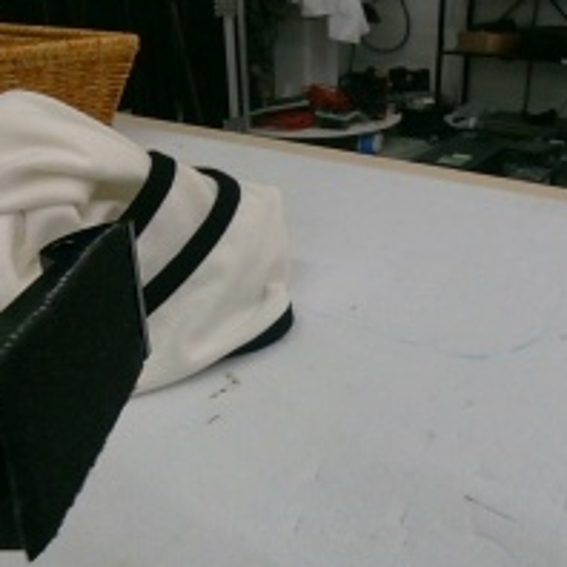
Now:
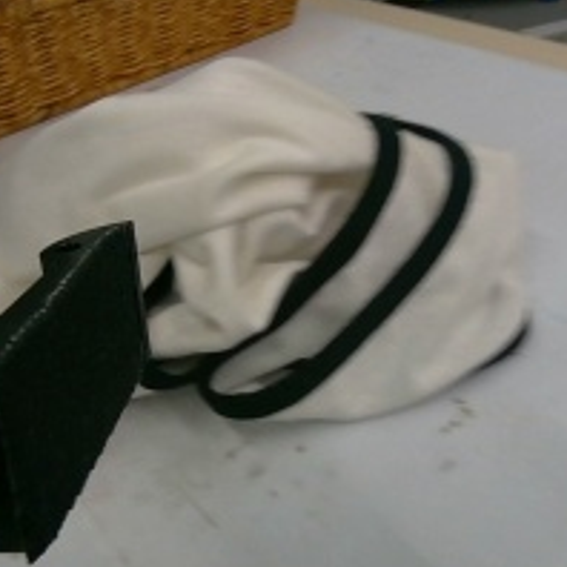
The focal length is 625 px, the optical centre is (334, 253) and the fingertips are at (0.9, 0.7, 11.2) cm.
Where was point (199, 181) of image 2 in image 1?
out of view
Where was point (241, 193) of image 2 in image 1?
[22, 188]
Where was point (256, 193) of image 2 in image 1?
[35, 188]
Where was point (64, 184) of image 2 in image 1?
out of view
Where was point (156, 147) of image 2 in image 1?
out of view
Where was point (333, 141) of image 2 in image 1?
[110, 154]
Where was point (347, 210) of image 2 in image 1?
[123, 211]
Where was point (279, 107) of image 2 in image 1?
[60, 125]
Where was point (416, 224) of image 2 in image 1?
[187, 227]
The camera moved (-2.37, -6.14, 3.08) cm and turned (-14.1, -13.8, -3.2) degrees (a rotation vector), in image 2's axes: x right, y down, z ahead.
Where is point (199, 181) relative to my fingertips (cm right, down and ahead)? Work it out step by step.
Match in image 1: out of view, so can't triangulate
Depth ≈ 18.4 cm
Right of the camera = (x - centre x) · depth / focal length = (199 - 334) · 18.4 / 625 = -4.0 cm
Down from the camera = (y - centre y) · depth / focal length = (181 - 253) · 18.4 / 625 = -2.1 cm
Offset = (right, down, depth) - fingertips = (-4.0, -2.1, 18.4) - (0.9, 0.7, 11.2) = (-4.9, -2.8, 7.2) cm
Between the fingers? no
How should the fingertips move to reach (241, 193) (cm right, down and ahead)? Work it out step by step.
Match in image 1: (22, 188)
Lens distortion: small
With the camera's turn undone = (22, 188) rotated by (14.1, 13.8, 3.2) degrees = (189, 24)
Disparity in y = 24 - 193 = -169 px
Pixels from centre = 24 - 253 = -229 px
Depth = (focal length · move down - pixels from centre · move ahead) / disparity = (625 · (-6.14) - (-229) · 3.08) / (-169) = (-3837.5 - (-705.32)) / (-169) = -3132.18 / (-169) = 18.5 cm
Right of the camera = (x - centre x) · depth / focal length = (241 - 334) · 18.5 / 625 = -2.8 cm
Down from the camera = (y - centre y) · depth / focal length = (193 - 253) · 18.5 / 625 = -1.8 cm
Offset = (right, down, depth) - fingertips = (-2.8, -1.8, 18.5) - (0.9, 0.7, 11.2) = (-3.7, -2.5, 7.3) cm
Between the fingers? no
